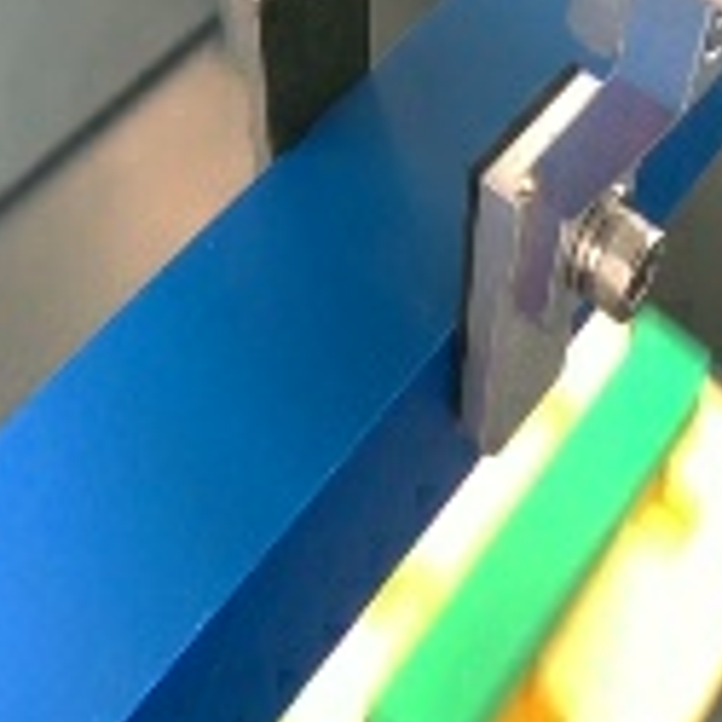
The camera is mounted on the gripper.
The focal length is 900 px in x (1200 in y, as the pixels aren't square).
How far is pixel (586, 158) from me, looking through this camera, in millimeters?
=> Depth: 109 millimeters.
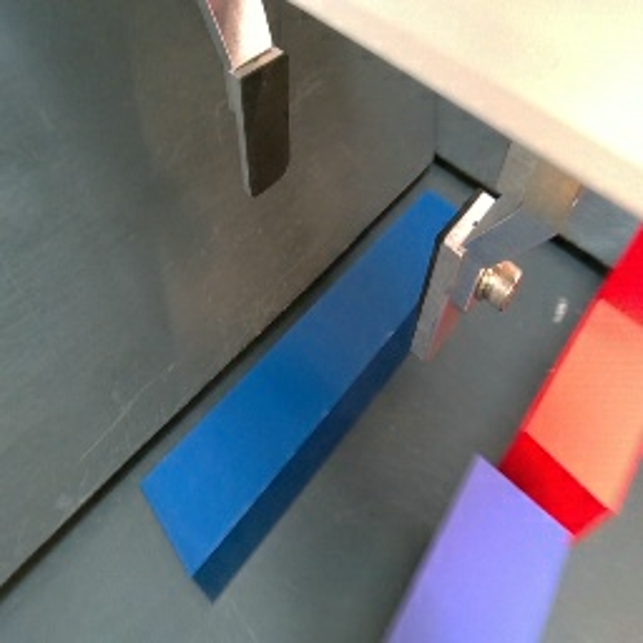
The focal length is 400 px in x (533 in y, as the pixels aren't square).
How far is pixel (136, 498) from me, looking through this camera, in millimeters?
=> Depth: 191 millimeters.
